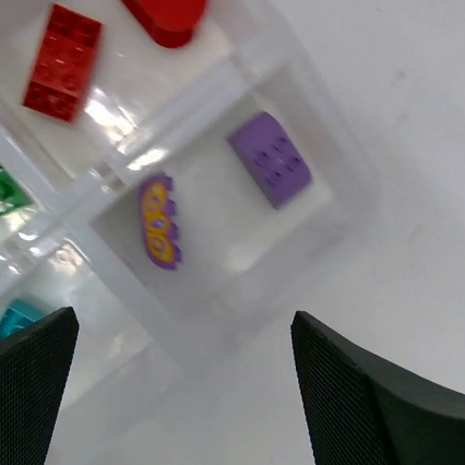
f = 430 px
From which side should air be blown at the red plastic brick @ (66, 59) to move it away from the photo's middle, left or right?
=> right
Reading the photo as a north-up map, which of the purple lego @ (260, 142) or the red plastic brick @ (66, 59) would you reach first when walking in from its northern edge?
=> the red plastic brick
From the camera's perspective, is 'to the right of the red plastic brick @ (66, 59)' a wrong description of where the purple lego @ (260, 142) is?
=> no
